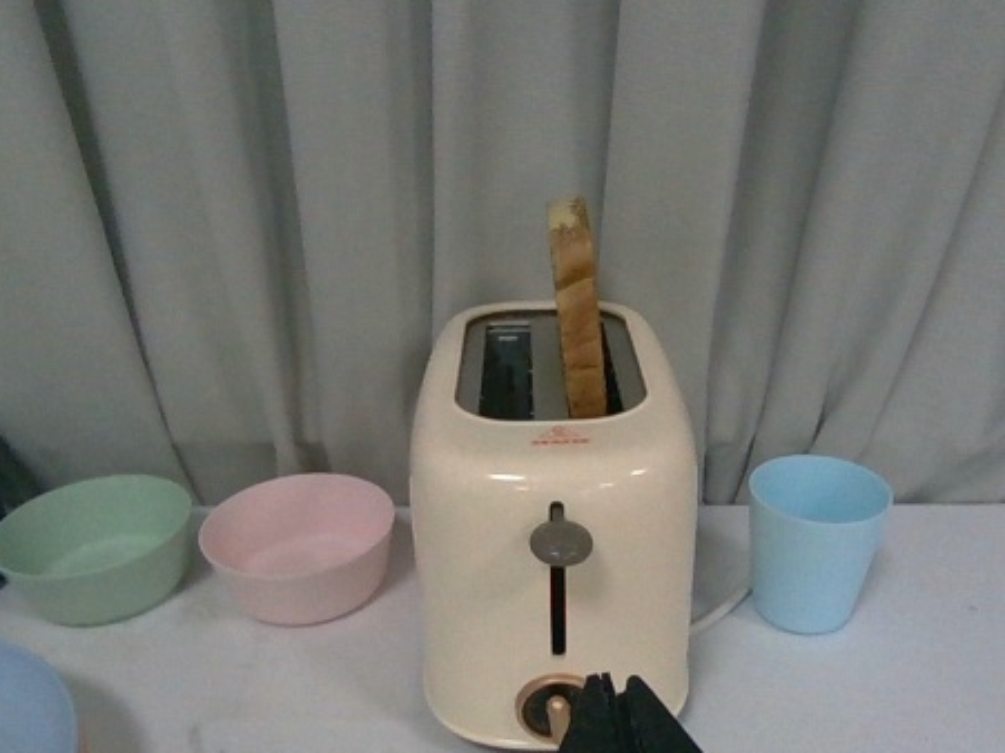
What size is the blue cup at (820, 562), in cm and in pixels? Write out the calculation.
True size ≈ 10.2 cm
Edges: (820, 455), (820, 631)
Size in the image = 631 - 455 = 176 px
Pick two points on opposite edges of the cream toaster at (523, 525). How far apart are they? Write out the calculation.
True size ≈ 12.2 cm
Edges: (413, 525), (694, 525)
Size in the image = 694 - 413 = 281 px
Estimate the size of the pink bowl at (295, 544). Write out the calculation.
True size ≈ 11.2 cm
Edges: (207, 556), (389, 543)
Size in the image = √((389 - 207)² + (556 - 543)²) = 182 px
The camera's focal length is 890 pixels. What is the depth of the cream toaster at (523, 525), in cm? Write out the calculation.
Depth = focal length × true size / size in the image = 890 × 12.2 / 281 = 38.6 cm
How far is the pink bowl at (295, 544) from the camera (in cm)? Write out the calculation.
Depth = focal length × true size / size in the image = 890 × 11.2 / 182 = 54.8 cm
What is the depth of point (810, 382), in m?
0.554
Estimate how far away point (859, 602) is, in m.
0.532
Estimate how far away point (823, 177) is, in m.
0.482
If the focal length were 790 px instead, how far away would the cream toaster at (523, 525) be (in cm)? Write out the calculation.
Depth = focal length × true size / size in the image = 790 × 12.2 / 281 = 34.3 cm
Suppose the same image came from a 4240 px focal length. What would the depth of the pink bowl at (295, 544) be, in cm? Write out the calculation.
Depth = focal length × true size / size in the image = 4240 × 11.2 / 182 = 260.9 cm
